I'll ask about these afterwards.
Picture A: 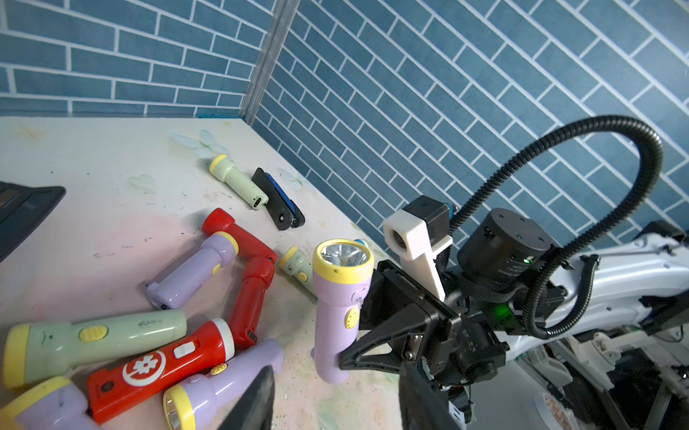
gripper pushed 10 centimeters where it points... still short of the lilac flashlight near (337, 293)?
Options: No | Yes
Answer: No
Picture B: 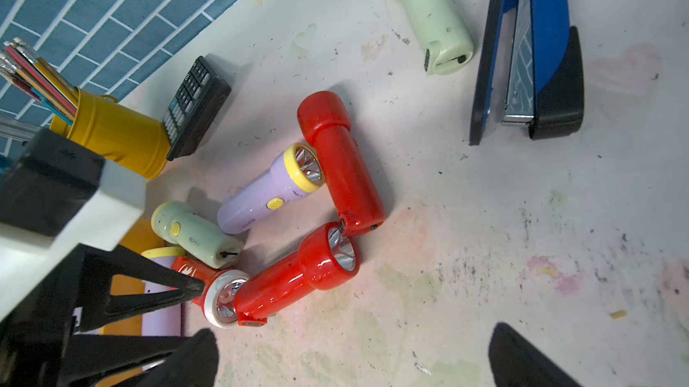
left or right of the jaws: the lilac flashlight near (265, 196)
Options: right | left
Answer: left
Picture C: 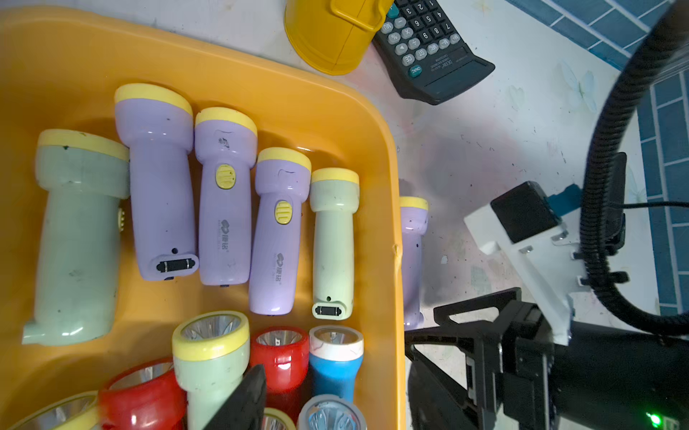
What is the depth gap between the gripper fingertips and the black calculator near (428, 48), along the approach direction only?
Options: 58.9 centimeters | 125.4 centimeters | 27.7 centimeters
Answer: 27.7 centimeters
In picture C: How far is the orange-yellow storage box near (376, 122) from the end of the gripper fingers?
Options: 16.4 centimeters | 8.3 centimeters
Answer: 16.4 centimeters
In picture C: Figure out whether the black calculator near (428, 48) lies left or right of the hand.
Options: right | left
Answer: right
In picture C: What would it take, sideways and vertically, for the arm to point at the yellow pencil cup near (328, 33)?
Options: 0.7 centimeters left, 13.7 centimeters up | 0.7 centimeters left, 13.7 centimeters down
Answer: 0.7 centimeters left, 13.7 centimeters up
